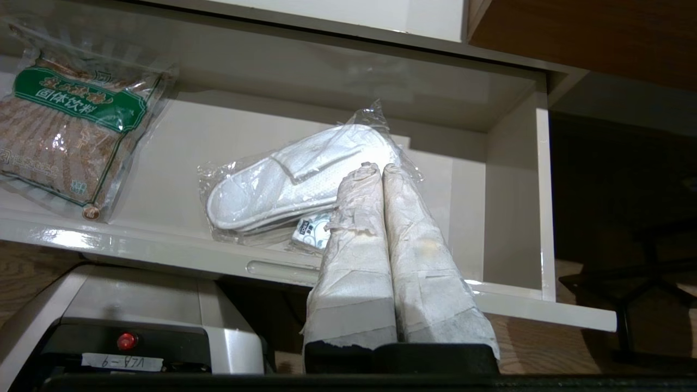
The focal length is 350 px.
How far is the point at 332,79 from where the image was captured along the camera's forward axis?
516 mm

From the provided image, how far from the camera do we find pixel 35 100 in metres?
0.481

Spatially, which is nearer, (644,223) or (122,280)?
(122,280)

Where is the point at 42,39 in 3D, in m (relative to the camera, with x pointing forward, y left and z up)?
(0.516, 0.454, 0.232)

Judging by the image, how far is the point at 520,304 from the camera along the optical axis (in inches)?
12.23

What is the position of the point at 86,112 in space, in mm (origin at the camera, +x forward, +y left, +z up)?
(483, 365, 116)

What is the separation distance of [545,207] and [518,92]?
0.172m

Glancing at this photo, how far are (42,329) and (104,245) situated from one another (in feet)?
1.342

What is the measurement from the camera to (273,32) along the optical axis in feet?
1.463

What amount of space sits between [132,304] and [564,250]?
3.338ft

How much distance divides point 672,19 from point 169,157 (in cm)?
60.6

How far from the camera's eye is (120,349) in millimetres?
552

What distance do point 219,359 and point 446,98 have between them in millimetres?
529

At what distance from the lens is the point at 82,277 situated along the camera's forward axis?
1.942 feet

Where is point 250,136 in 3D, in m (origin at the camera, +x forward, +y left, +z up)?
(0.528, 0.149, 0.089)

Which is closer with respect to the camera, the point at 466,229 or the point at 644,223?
the point at 466,229

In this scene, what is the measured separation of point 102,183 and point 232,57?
0.811 feet

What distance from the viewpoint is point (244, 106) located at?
54.2 cm

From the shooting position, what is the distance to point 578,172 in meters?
1.039

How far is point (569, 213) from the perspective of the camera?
98.7cm
